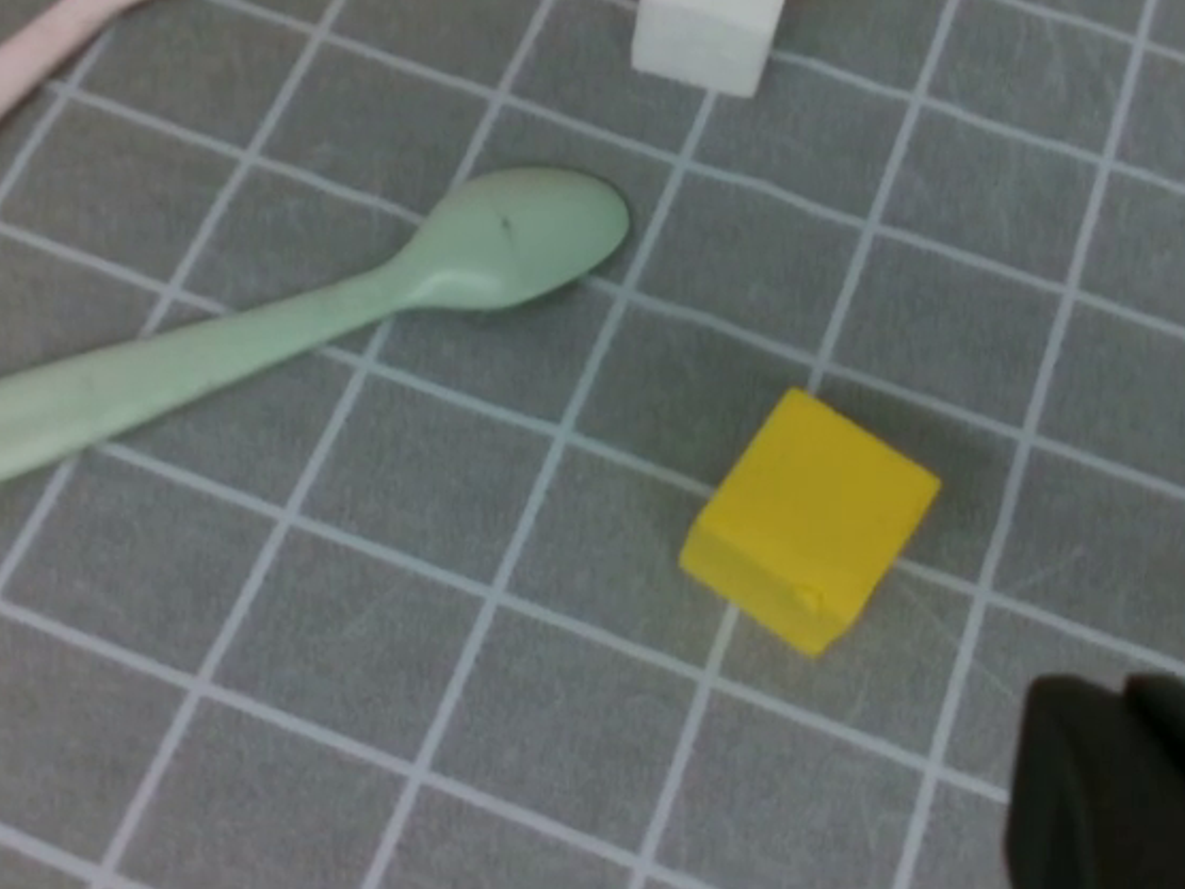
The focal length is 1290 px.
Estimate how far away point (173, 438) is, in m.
0.286
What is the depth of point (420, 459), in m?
0.286
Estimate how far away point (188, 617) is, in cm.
27.1
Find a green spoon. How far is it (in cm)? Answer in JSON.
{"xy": [514, 233], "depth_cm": 29.2}
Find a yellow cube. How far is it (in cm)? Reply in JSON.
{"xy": [819, 506], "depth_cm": 24.8}
